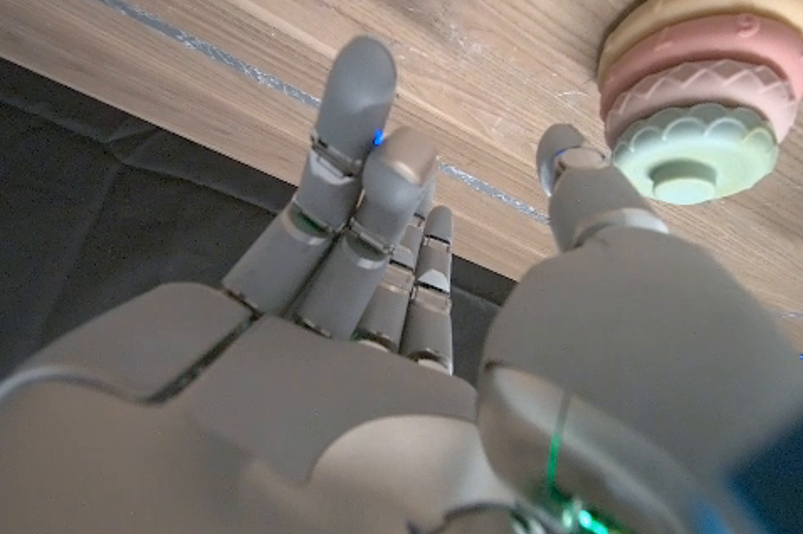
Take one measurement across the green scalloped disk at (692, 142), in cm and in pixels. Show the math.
Real size ≈ 4.5 cm
Opposite edges: (684, 108), (707, 200)
Apparent size = sqrt((707 - 684)^2 + (200 - 108)^2) = 95 px
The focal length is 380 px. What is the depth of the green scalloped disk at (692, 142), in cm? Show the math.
Distance = focal length * real size / apparent size = 380 * 4.5 / 95 = 18.0 cm
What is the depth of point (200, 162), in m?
0.541
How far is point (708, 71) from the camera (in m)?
0.159
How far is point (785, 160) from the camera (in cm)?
25.2
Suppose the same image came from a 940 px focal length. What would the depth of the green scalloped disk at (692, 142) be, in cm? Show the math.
Distance = focal length * real size / apparent size = 940 * 4.5 / 95 = 44.5 cm
